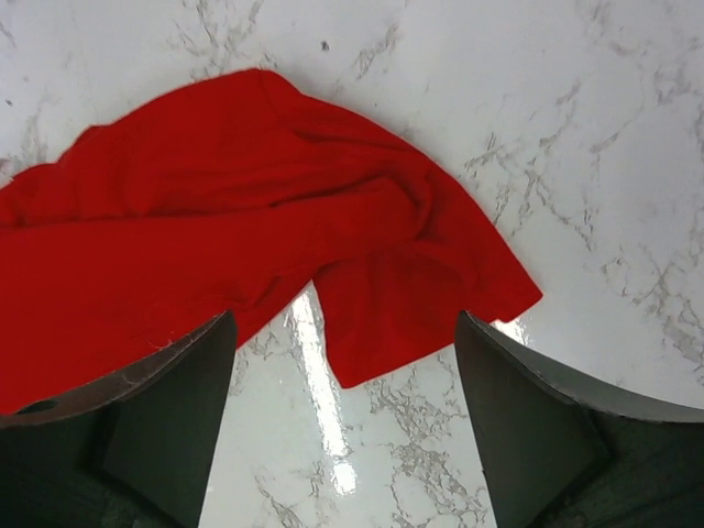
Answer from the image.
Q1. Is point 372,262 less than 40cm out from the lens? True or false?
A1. true

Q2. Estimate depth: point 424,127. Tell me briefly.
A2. Measured from the camera, point 424,127 is 25.6cm away.

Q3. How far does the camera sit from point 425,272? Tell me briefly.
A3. The depth of point 425,272 is 25.3cm.

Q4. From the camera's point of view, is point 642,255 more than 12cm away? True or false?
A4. true

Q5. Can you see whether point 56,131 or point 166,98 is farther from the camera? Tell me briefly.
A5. Of point 56,131 and point 166,98, the more distant from the viewpoint is point 56,131.

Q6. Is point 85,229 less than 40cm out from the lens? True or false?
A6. true

